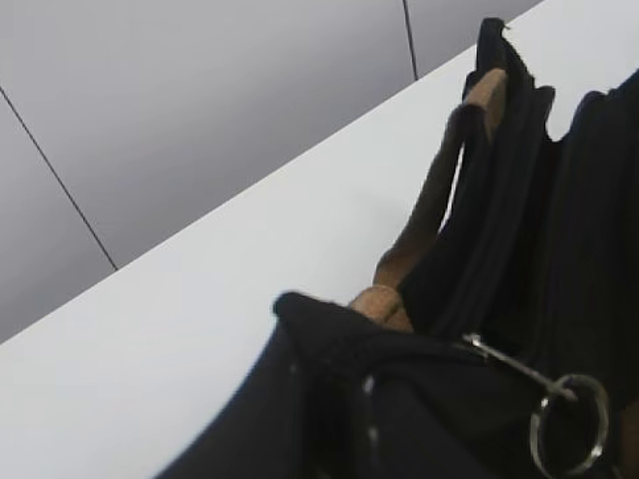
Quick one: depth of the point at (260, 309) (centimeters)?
~45.4 cm

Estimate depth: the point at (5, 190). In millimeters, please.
~541 mm

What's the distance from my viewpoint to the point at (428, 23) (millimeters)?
~703 mm

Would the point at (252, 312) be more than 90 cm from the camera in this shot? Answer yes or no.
no

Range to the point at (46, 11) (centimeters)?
~49.1 cm

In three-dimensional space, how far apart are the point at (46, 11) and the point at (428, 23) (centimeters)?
~39.9 cm

